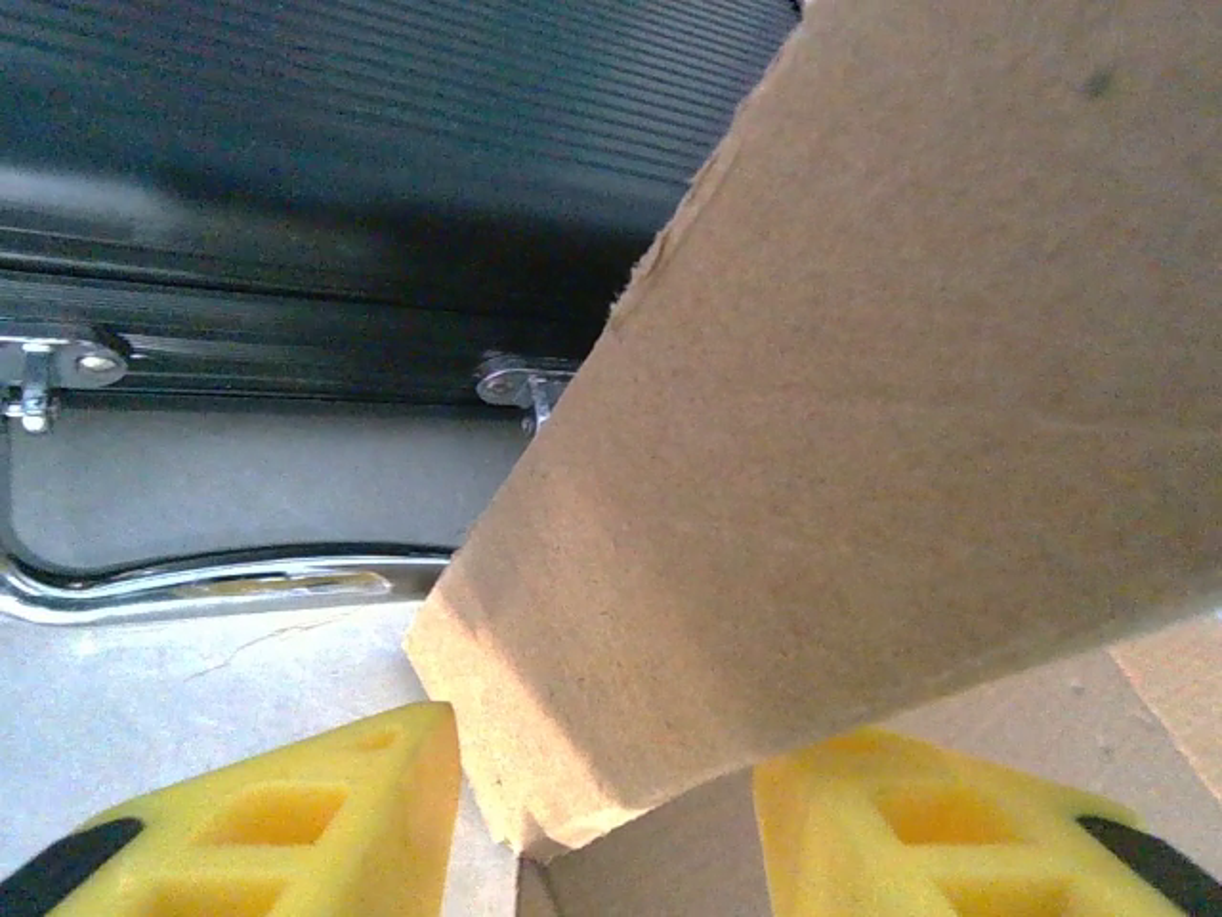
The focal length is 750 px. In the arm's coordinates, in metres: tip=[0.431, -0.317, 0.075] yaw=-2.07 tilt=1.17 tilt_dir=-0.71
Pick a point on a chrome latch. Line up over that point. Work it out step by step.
Chrome latch: at (44, 358)
Going straight down, the gripper lands at: (606, 744)
Offset right in the image ≈ -0.081 m
Offset up in the image ≈ 0.049 m
Image right, in the arm's axes = (cos(yaw), sin(yaw)) = (cos(-2.07), sin(-2.07)) = (-0.479, -0.878)
Image up, in the arm's axes = (-sin(yaw), cos(yaw)) = (0.878, -0.479)
Move = offset right × image right + offset up × image up = -0.081 × (-0.479, -0.878) + 0.049 × (0.878, -0.479) = (0.082, 0.048) m
Target = tip + move = (0.431, -0.317) + (0.082, 0.048) = (0.513, -0.269) m
Length of the move = √(0.082² + 0.048²) = 0.095 m
Lined up before the move (within 0.02 m)? 0.095 ≥ 0.02, so no
